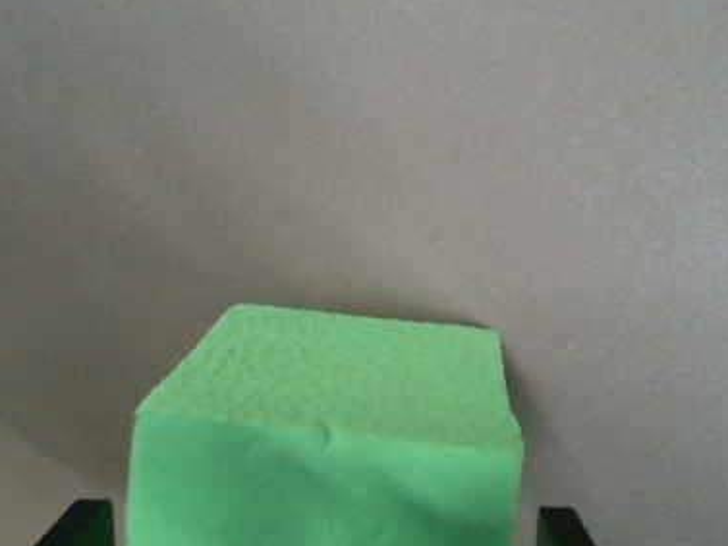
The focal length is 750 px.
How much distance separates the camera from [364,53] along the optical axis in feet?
0.505

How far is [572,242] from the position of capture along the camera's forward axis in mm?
158

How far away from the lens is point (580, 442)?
16.7 cm

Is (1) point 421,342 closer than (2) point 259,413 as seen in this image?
No

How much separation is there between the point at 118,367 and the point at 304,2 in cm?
9.2

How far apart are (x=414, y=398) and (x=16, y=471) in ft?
0.371

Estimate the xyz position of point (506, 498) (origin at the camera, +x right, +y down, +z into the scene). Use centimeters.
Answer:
(2.1, 3.3, 10.9)

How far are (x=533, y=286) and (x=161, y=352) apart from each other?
0.280 ft

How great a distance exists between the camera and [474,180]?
0.515ft

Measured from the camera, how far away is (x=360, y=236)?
16.2cm

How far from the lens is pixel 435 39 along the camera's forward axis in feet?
0.498

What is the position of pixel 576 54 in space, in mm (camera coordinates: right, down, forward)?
(43, -44, 149)

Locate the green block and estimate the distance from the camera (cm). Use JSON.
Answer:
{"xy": [321, 527], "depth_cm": 11.2}

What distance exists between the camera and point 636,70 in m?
0.149

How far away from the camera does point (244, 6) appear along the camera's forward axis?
6.08 inches
